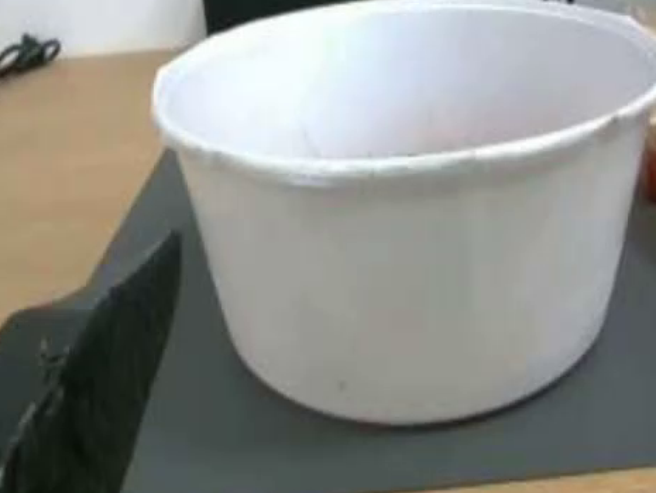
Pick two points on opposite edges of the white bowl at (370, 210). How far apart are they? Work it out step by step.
Physical span ~ 17.2 cm
Endpoints: (195, 210), (628, 210)
Apparent span = 628 - 195 = 433 px
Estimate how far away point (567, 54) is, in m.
0.358
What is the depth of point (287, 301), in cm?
25.8
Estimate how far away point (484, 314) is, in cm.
25.6
